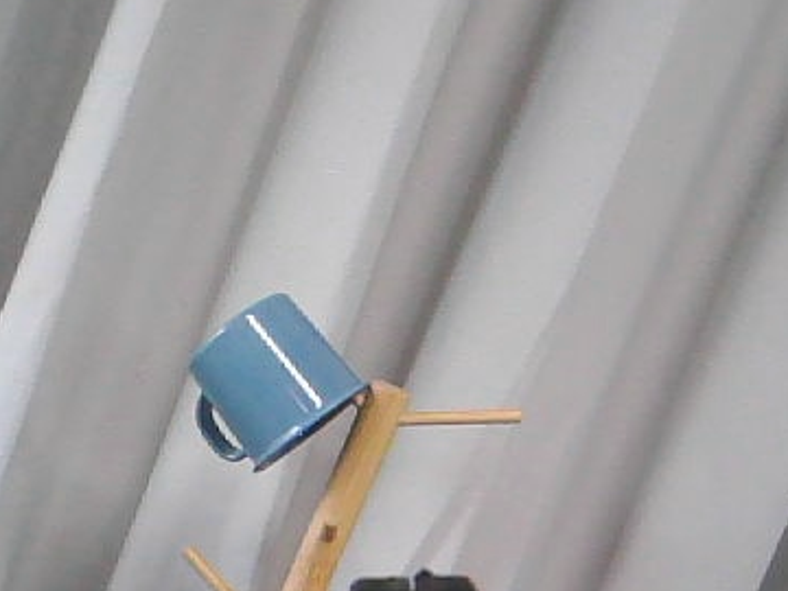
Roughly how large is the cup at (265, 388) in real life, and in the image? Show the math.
Real span ≈ 6.8 cm
Edges: (217, 334), (308, 437)
Span in the image = √((308 − 217)² + (437 − 334)²) = 137 px
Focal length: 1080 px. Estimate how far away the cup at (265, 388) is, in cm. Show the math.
Depth = focal length × real span / span in the image = 1080 × 6.8 / 137 = 53.6 cm
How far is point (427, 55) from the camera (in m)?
0.66
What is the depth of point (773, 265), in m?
0.68
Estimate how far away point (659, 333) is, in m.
0.72
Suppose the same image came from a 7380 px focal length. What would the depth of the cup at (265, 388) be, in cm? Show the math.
Depth = focal length × real span / span in the image = 7380 × 6.8 / 137 = 366.3 cm
